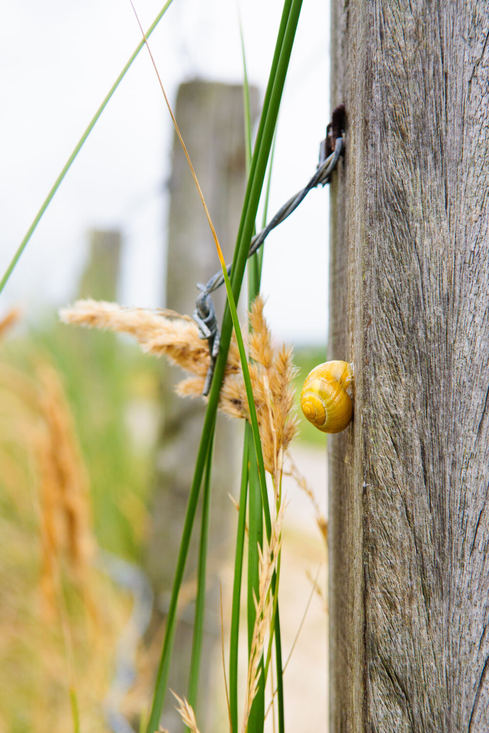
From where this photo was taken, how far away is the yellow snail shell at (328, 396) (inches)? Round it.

Approximately 6 in.

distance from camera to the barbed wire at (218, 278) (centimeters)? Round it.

Maybe 17 cm.

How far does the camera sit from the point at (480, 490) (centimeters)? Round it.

Maybe 12 cm.

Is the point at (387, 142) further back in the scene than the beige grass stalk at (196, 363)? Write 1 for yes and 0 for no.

0

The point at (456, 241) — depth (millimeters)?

The point at (456, 241) sits about 124 mm away.

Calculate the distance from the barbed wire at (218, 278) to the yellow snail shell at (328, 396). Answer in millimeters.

That's roughly 52 mm.

